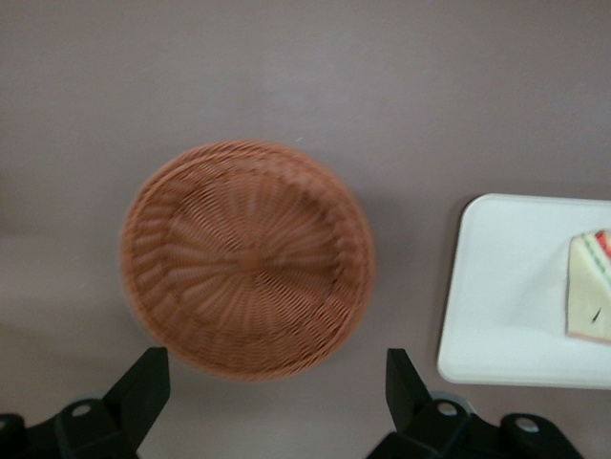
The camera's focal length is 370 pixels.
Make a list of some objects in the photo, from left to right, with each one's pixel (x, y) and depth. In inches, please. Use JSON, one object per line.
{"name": "brown wicker basket", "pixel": [251, 260], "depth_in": 18.5}
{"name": "white rectangular tray", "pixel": [504, 323], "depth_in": 20.0}

